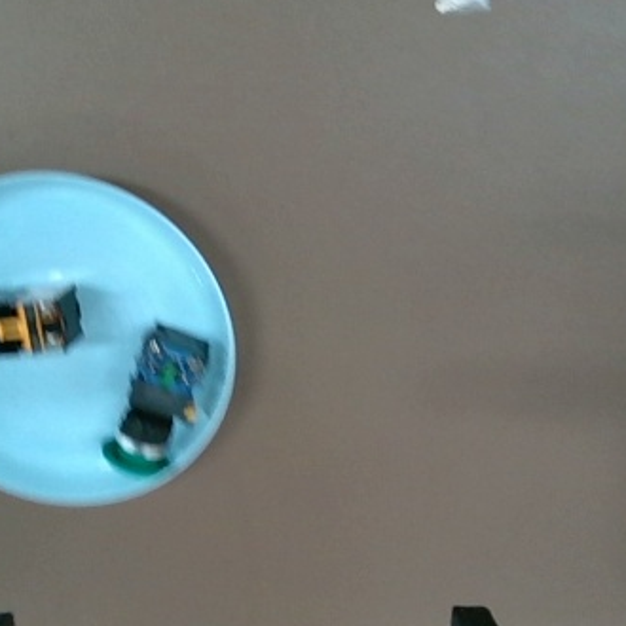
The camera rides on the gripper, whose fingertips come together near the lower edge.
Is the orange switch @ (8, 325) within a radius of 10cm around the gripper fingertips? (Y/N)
N
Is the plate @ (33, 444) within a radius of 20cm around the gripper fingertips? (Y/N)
N
